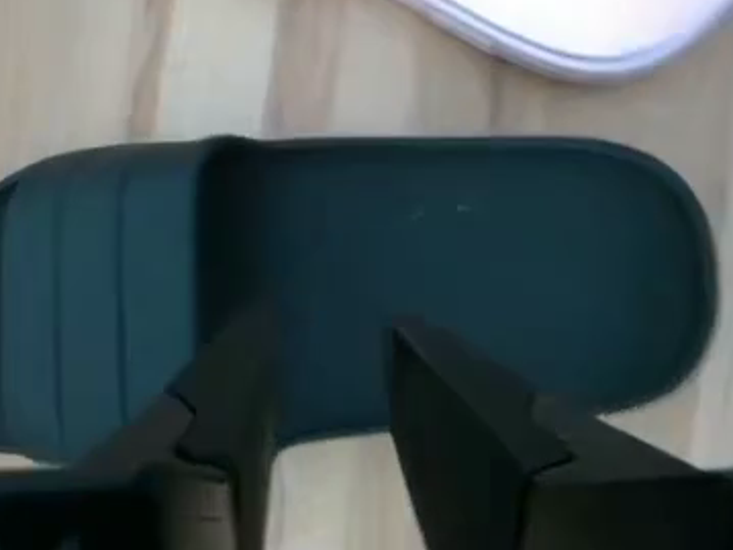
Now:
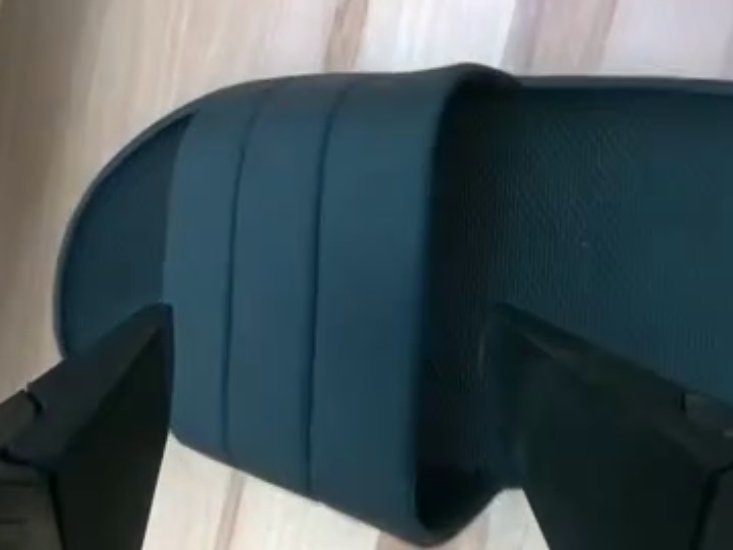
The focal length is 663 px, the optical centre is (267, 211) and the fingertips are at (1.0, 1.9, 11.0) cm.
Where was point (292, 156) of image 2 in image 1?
[100, 210]
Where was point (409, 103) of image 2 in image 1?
[183, 165]
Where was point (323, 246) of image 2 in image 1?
[129, 276]
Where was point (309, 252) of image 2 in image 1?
[119, 282]
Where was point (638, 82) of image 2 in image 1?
[338, 142]
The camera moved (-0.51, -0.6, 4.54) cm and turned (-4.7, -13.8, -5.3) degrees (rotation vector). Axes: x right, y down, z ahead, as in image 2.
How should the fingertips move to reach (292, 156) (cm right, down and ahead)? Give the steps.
Match in image 1: (100, 210)
Lens distortion: small
Corrected for the turn = (100, 210) rotated by (4.7, 13.8, 5.3) degrees = (266, 148)
Disparity in x = 266 - 292 = -26 px
Pixels from centre = 266 - 267 = -1 px
Depth = (focal length * move right - pixels from centre * move ahead) / disparity = (663 * (-0.51) - (-1) * 4.54) / (-26) = (-338.13 - (-4.54)) / (-26) = -333.59 / (-26) = 12.8 cm
Right of the camera = (x - centre x) * depth / focal length = (292 - 267) * 12.8 / 663 = 0.5 cm
Down from the camera = (y - centre y) * depth / focal length = (156 - 211) * 12.8 / 663 = -1.1 cm
Offset = (right, down, depth) - fingertips = (0.5, -1.1, 12.8) - (1.0, 1.9, 11.0) = (-0.5, -3.0, 1.8) cm
Between the fingers? no
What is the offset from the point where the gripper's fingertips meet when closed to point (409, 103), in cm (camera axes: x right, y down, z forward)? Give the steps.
Match in image 1: (183, 165)
Lens distortion: small
Corrected for the turn = (183, 165) rotated by (4.7, 13.8, 5.3) degrees = (351, 110)
Disparity in x = 351 - 409 = -58 px
Pixels from centre = 351 - 267 = 84 px
Depth = (focal length * move right - pixels from centre * move ahead) / disparity = (663 * (-0.51) - 84 * 4.54) / (-58) = (-338.13 - 381.36) / (-58) = -719.49 / (-58) = 12.4 cm
Right of the camera = (x - centre x) * depth / focal length = (409 - 267) * 12.4 / 663 = 2.7 cm
Down from the camera = (y - centre y) * depth / focal length = (103 - 211) * 12.4 / 663 = -2.0 cm
Offset = (right, down, depth) - fingertips = (2.7, -2.0, 12.4) - (1.0, 1.9, 11.0) = (1.7, -3.9, 1.4) cm
Between the fingers? no
